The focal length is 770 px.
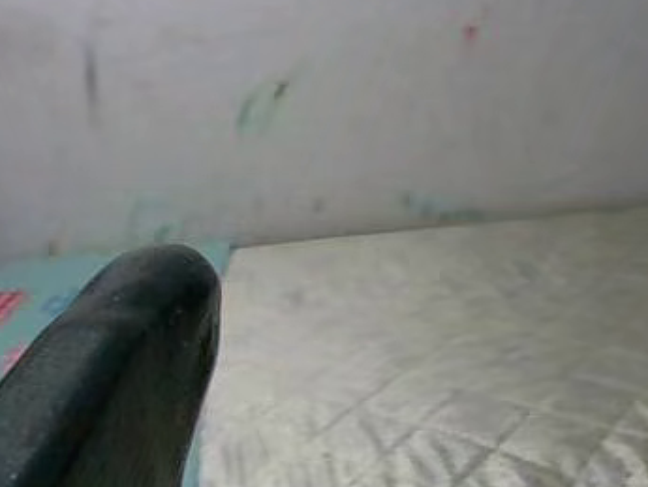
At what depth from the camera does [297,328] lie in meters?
1.135

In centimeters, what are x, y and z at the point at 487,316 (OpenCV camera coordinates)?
(23.9, 10.7, 110.2)

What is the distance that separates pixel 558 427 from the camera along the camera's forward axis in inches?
32.19

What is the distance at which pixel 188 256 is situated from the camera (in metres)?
0.102

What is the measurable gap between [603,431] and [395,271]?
55.3 centimetres

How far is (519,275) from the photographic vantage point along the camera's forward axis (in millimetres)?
1237

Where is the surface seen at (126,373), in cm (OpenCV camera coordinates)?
(-1.8, 1.2, 7.4)

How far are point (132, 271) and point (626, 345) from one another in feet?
3.228

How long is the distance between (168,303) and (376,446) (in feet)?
2.543

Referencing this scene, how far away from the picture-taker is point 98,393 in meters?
0.070

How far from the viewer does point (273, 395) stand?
3.153 ft

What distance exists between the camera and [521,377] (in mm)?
926

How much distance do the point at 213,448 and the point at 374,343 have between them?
28.9 centimetres

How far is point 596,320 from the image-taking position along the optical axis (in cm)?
104.9

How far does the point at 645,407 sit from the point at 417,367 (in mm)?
286

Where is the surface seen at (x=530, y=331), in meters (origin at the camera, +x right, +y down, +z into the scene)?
(0.287, 0.123, 1.039)

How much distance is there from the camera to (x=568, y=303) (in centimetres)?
111.4
